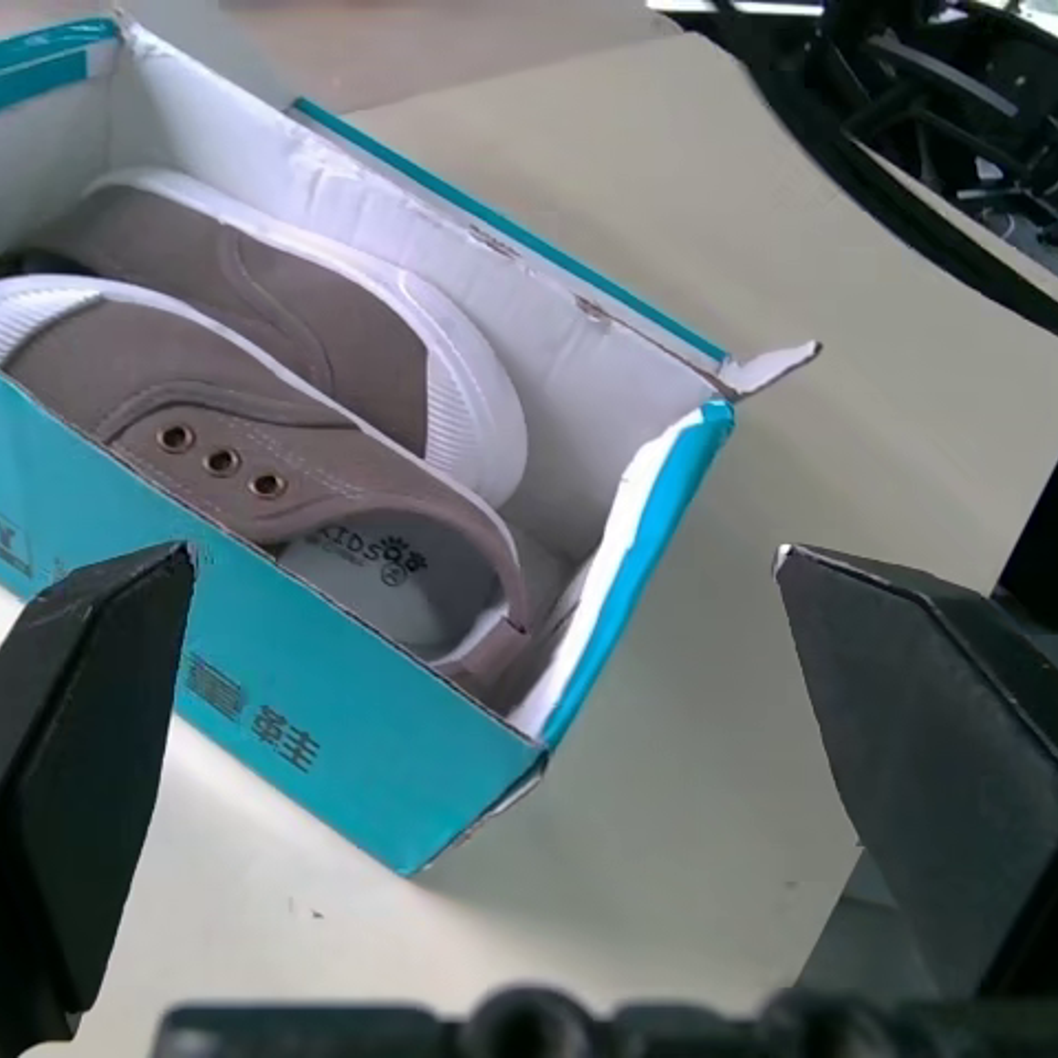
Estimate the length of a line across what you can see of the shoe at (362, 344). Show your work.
Physical span ≈ 13.4 cm
Opposite edges: (80, 204), (524, 425)
Span in pixels = sqrt((524 - 80)^2 + (425 - 204)^2) = 496 px
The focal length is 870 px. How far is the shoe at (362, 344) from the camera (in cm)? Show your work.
Depth = focal length * physical span / span in pixels = 870 * 13.4 / 496 = 23.5 cm
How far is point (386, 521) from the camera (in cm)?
20.8
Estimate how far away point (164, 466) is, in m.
0.18
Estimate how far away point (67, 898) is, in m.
0.07
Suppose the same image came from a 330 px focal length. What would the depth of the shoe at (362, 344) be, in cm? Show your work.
Depth = focal length * physical span / span in pixels = 330 * 13.4 / 496 = 8.9 cm
